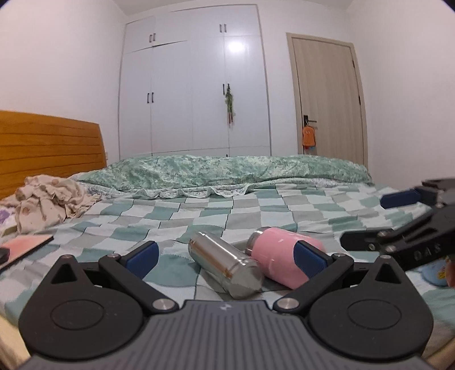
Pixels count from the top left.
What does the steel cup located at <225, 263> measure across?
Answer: It measures about 5.5 centimetres.
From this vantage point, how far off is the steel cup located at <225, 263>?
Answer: 28.0 centimetres or so.
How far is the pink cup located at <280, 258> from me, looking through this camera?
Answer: The pink cup located at <280, 258> sits about 27.8 centimetres away.
